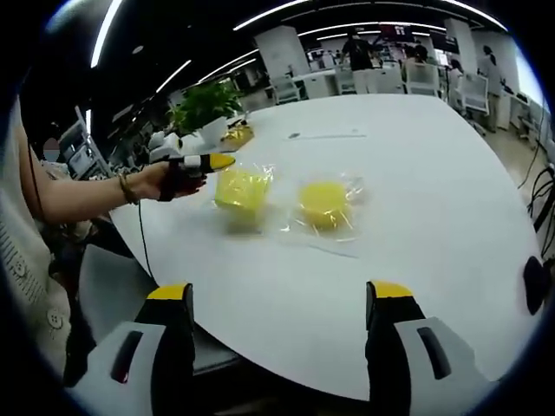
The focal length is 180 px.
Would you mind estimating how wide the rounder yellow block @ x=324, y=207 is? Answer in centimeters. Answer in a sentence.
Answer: The real-world width of the rounder yellow block @ x=324, y=207 is close to 7.0 cm.
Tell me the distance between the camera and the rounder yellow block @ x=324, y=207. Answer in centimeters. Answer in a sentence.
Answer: The rounder yellow block @ x=324, y=207 sits 27.0 cm from the camera.
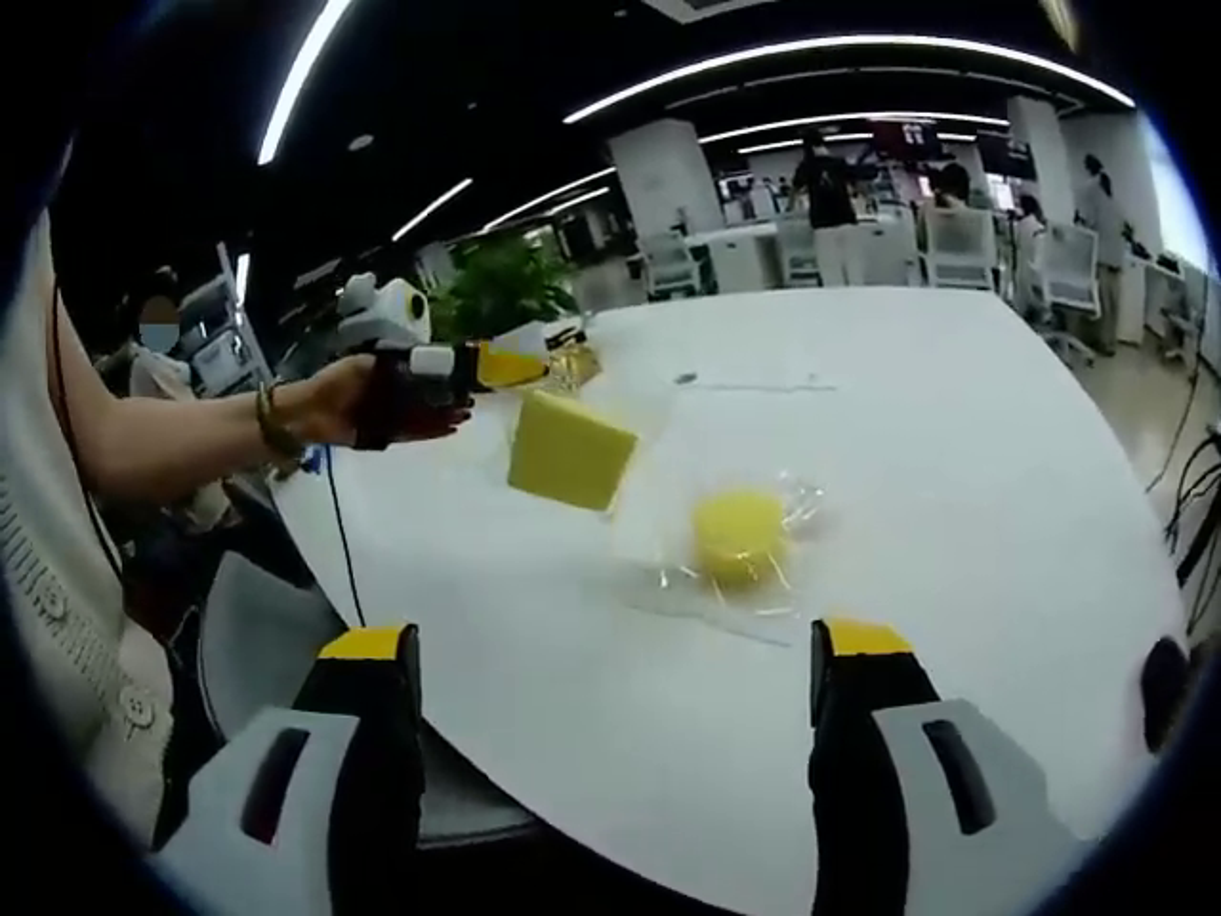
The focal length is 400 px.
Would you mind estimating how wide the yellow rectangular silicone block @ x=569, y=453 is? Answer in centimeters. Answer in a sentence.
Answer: The real-world width of the yellow rectangular silicone block @ x=569, y=453 is close to 8.2 cm.
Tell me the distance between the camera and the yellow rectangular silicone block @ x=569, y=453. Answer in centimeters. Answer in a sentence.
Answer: The yellow rectangular silicone block @ x=569, y=453 sits 28.6 cm from the camera.
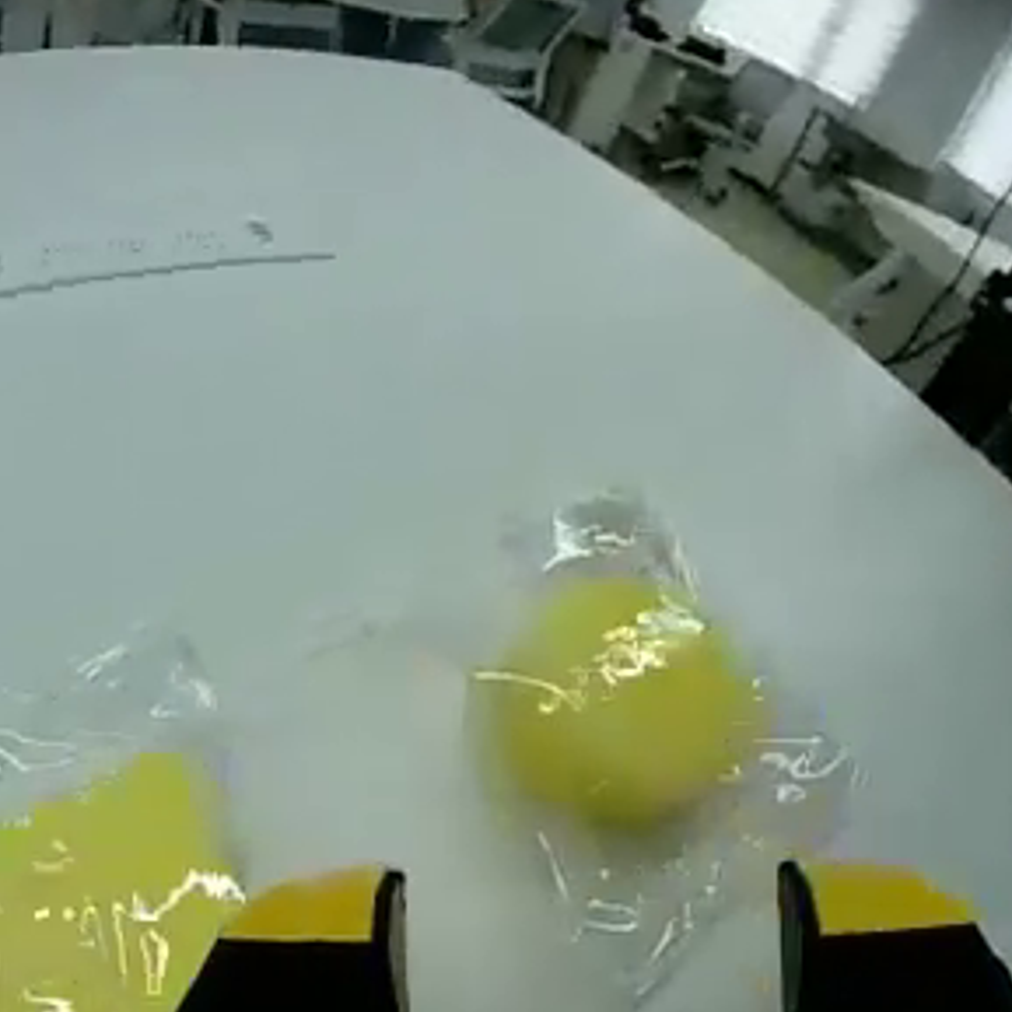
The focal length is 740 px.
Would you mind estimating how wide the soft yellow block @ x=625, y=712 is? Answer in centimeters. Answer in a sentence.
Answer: The real-world width of the soft yellow block @ x=625, y=712 is close to 7.8 cm.
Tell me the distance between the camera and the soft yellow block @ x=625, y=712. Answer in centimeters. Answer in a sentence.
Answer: The soft yellow block @ x=625, y=712 sits 20.2 cm from the camera.
